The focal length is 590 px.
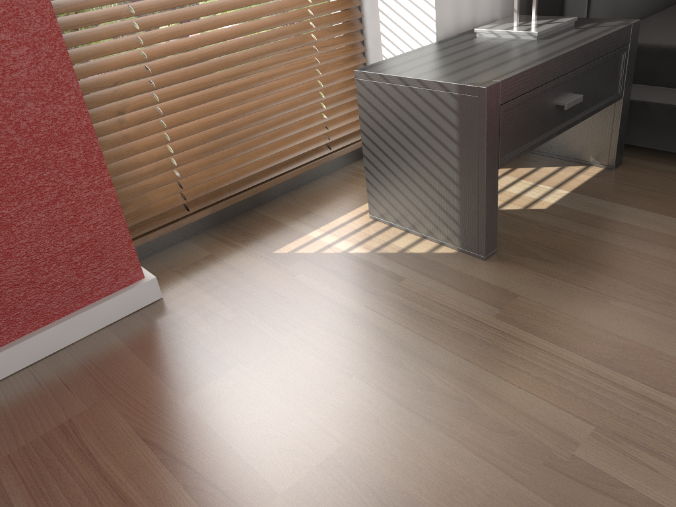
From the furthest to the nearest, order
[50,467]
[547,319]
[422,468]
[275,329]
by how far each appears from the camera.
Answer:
[275,329] → [547,319] → [50,467] → [422,468]

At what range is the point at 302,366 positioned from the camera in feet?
3.84

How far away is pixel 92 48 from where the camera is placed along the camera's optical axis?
1365mm

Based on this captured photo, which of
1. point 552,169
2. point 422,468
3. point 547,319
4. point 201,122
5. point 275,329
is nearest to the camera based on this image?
point 422,468

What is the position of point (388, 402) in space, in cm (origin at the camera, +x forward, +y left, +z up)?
(106, -9, -27)

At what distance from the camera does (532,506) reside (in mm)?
848

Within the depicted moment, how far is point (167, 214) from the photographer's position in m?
1.62

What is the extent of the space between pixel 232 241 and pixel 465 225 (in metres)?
0.66

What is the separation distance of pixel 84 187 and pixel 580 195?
4.25 feet

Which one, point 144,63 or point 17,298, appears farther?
point 144,63

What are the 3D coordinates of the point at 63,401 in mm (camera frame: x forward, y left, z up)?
(1169, 548, -295)

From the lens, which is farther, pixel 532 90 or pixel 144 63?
pixel 144 63

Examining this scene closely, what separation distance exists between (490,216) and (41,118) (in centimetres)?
99

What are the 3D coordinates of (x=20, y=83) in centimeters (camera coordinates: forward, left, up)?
(112, 61, 33)

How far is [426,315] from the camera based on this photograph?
1.27 m

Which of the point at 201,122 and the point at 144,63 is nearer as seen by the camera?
the point at 144,63

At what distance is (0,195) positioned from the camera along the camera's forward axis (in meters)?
1.16

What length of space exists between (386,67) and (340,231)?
1.50 feet

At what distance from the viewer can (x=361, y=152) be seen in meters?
2.09

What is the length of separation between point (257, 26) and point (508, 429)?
1.24 metres

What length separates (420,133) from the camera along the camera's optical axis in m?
1.41

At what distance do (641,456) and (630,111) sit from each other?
120 cm

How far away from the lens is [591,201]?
162 centimetres
